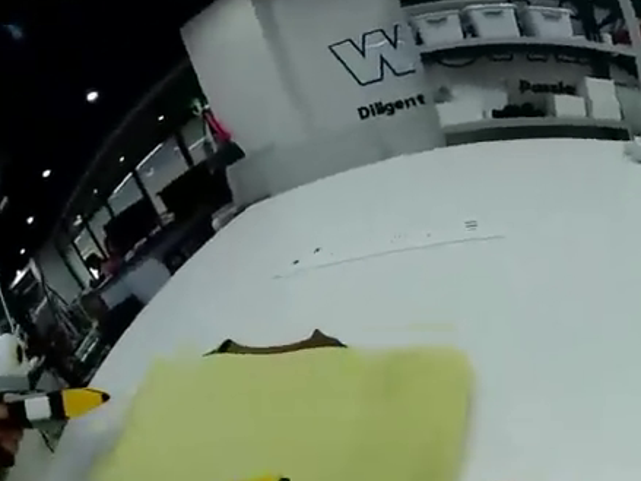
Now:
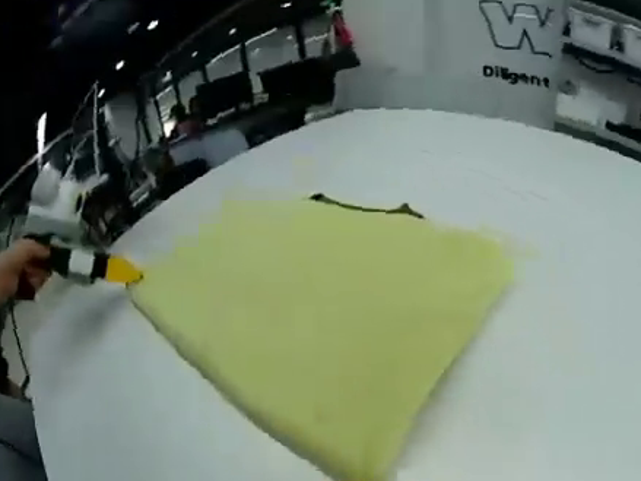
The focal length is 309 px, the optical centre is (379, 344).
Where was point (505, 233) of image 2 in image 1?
[444, 312]
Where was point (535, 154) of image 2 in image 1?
[439, 183]
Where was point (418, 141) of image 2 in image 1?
[316, 221]
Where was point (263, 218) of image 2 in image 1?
[182, 388]
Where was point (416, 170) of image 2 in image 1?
[322, 263]
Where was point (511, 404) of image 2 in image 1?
out of view
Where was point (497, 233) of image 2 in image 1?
[434, 317]
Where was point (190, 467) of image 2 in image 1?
out of view
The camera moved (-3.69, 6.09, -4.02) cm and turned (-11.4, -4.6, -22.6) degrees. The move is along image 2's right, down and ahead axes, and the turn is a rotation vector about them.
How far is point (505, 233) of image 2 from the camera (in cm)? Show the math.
In image 1: (444, 312)
Lens distortion: too large to triangulate
Depth: about 26.1 cm
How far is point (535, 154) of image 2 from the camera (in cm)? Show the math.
In image 1: (439, 183)
Lens distortion: too large to triangulate
Depth: about 44.4 cm
